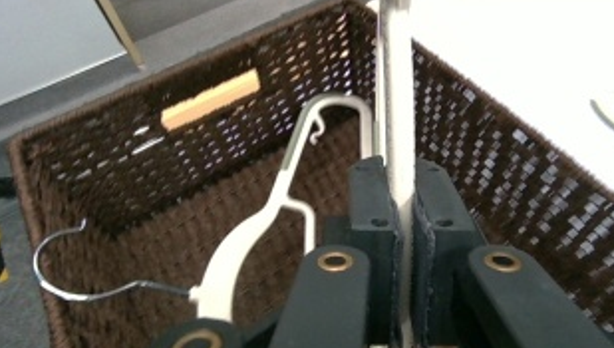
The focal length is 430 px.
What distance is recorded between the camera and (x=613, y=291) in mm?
235

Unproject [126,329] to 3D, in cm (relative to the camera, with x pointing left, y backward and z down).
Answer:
(11.2, -28.3, 9.7)

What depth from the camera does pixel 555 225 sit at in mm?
254

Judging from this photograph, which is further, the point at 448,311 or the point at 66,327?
the point at 66,327

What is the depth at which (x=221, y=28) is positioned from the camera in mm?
1558

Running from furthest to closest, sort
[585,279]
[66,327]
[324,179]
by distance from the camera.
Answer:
[324,179] > [585,279] > [66,327]

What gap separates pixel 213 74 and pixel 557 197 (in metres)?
0.244

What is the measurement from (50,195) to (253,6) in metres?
1.472

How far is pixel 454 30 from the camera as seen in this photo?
19.10 inches

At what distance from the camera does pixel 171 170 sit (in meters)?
0.358

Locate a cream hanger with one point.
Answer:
[396, 60]

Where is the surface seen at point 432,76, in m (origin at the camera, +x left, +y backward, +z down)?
(-0.087, -0.291, -0.067)

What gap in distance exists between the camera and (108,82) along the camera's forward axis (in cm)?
144.4

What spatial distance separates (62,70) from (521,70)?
1.334 meters

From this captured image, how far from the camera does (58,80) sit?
1359mm

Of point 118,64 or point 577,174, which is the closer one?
point 577,174

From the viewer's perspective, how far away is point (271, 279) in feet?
1.084

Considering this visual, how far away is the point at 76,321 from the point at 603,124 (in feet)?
1.447
